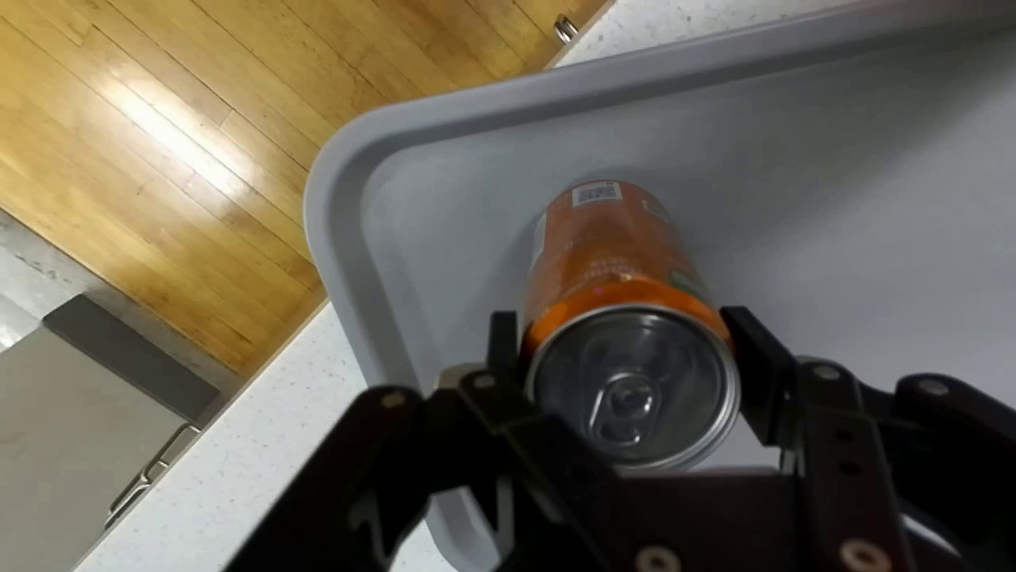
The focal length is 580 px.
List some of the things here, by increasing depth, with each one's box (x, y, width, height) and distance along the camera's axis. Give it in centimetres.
gray plastic tray: [305, 2, 711, 402], 23.2 cm
gray cabinet: [0, 327, 186, 245], 119.1 cm

